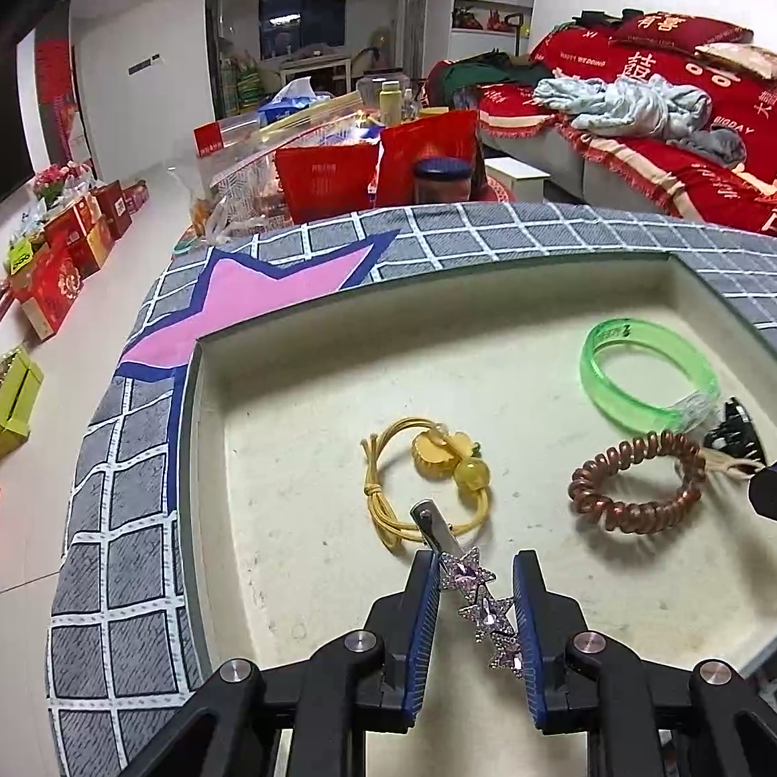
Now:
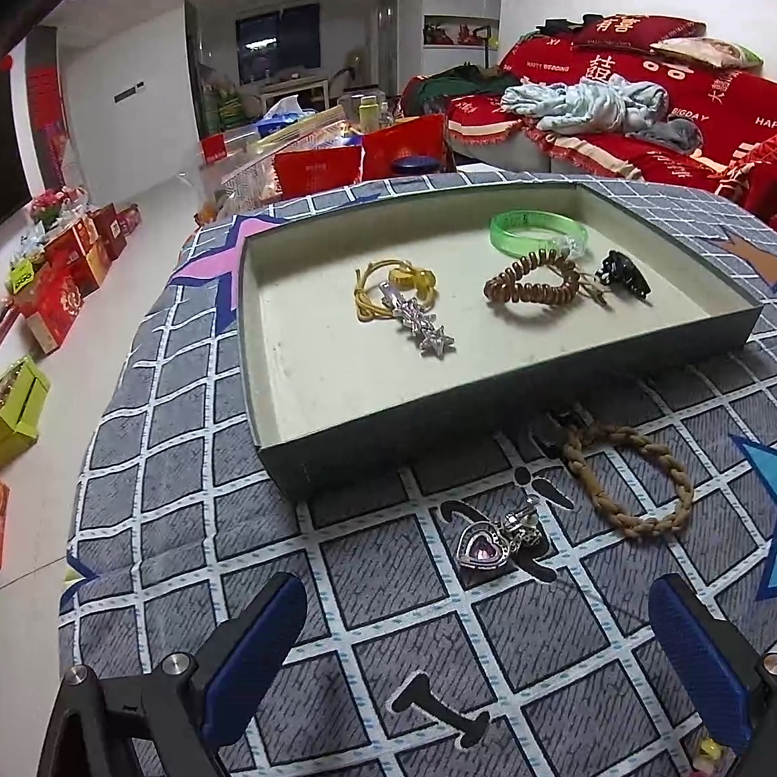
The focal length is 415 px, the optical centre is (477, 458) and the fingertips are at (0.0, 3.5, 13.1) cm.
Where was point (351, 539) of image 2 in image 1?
out of view
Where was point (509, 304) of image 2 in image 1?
[607, 530]
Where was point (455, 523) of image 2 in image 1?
out of view
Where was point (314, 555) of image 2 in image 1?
out of view
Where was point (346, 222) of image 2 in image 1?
[348, 311]
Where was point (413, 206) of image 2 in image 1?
[453, 288]
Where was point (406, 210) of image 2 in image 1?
[443, 295]
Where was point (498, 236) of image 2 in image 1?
[590, 375]
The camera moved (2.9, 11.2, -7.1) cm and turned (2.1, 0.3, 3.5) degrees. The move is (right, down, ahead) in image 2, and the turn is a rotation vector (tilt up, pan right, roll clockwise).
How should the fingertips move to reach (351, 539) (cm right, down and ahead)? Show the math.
In image 1: out of view, so can't triangulate
Estimated depth ~ 14.4 cm
Right of the camera ~ -4.6 cm
Down from the camera ~ 3.0 cm
Offset = (right, down, depth) - fingertips = (-4.6, 3.0, 14.4) - (0.0, 3.5, 13.1) = (-4.6, -0.5, 1.3) cm
Between the fingers? maybe
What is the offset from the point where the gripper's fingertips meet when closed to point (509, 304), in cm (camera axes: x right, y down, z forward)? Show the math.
In image 1: (607, 530)
Lens distortion: small
Without the rotation = (607, 530) rotated by (-2.1, -0.3, -3.5) degrees = (610, 538)
Parallax in y = 538 - 304 = 234 px
Pixels from centre = 538 - 458 = 80 px
Depth = (focal length * move down - pixels from centre * move ahead) / parallax = (415 * 11.2 - 80 * (-7.1)) / 234 = (4648 - (-568)) / 234 = 5216 / 234 = 22.3 cm
Right of the camera ~ 1.8 cm
Down from the camera ~ -8.7 cm
Offset = (right, down, depth) - fingertips = (1.8, -8.7, 22.3) - (0.0, 3.5, 13.1) = (1.8, -12.2, 9.2) cm
Between the fingers? no
